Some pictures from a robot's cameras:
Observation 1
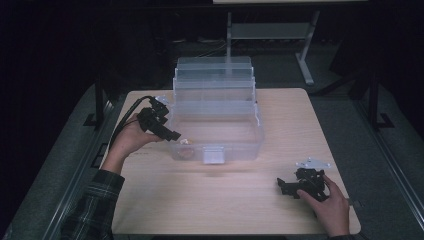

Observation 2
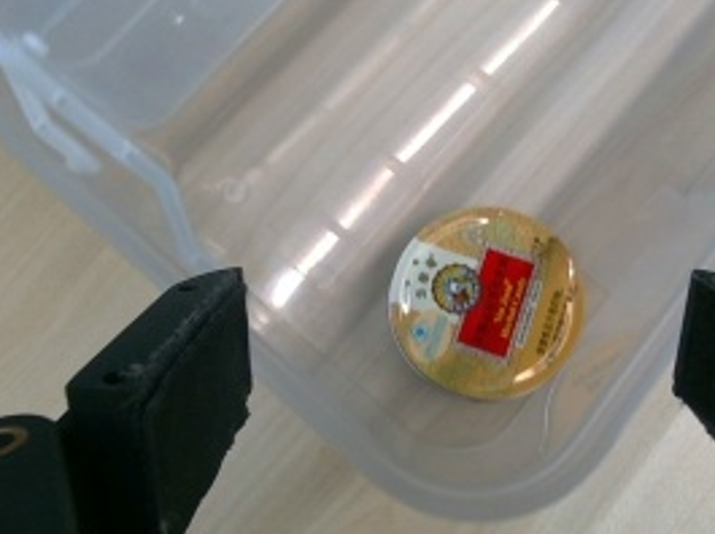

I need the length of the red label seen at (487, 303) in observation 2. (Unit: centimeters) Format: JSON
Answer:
{"value_cm": 3.6}
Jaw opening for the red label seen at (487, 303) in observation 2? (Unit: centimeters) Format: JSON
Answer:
{"value_cm": 1.5}
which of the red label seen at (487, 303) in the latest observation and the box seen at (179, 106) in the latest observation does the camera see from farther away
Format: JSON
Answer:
{"value": "box"}
